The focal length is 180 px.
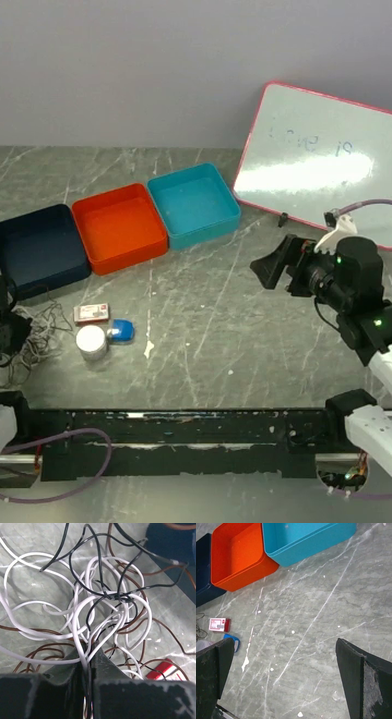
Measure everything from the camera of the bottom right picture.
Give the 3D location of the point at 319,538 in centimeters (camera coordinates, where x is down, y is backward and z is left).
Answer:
(-15.8, -33.8, -5.0)

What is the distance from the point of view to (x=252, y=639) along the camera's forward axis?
430mm

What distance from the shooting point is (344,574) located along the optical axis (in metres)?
0.341

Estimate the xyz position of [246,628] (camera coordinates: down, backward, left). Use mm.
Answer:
(20, -448, 121)

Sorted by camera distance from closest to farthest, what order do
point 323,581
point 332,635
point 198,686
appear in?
point 198,686
point 332,635
point 323,581

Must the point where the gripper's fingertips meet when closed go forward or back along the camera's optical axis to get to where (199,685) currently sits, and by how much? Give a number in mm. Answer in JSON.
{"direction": "back", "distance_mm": 57}

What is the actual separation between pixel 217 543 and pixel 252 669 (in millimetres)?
378

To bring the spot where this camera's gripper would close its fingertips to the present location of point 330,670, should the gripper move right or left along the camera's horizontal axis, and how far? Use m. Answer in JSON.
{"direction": "right", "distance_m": 0.073}

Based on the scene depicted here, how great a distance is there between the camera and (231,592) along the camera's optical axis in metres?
0.505

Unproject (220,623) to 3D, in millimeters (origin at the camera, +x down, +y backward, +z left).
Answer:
(6, -482, 203)

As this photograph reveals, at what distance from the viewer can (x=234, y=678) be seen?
43.9 cm

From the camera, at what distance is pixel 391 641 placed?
28.0cm

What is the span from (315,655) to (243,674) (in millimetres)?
193

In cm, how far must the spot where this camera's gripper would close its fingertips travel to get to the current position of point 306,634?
21.1

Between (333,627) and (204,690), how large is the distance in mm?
267

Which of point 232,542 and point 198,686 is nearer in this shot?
point 198,686

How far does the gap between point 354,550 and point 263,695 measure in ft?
1.161

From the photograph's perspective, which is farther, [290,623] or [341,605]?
[290,623]

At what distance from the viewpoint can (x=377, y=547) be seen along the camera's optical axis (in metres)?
0.317

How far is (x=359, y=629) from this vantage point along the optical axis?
308mm

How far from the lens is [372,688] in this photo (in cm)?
8.3

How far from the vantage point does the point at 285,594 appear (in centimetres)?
40.4

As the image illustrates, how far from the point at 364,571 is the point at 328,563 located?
7.6cm

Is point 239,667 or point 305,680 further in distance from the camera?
point 239,667

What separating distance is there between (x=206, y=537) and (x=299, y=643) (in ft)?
1.465

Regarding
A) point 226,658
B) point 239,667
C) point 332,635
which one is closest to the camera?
point 226,658

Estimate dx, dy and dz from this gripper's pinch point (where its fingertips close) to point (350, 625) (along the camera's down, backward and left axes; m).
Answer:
(-0.010, -0.168, -0.108)
